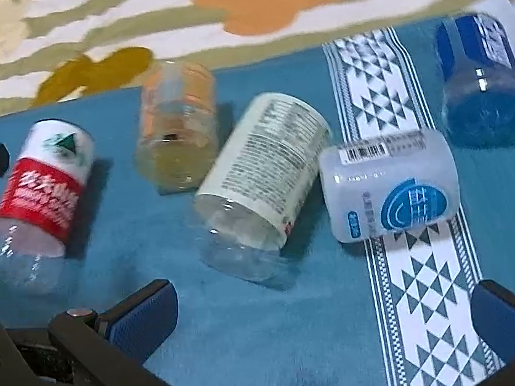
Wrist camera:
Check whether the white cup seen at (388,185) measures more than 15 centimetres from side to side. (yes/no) no
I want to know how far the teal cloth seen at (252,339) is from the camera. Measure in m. Its depth is about 0.260 metres.
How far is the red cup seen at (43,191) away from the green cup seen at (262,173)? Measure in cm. Straight line: 15.6 centimetres.
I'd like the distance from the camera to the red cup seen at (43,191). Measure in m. Maybe 0.271 metres.
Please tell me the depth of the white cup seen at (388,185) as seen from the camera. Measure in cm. The depth is 24.6 centimetres.
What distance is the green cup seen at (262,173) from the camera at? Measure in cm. 25.4 centimetres.
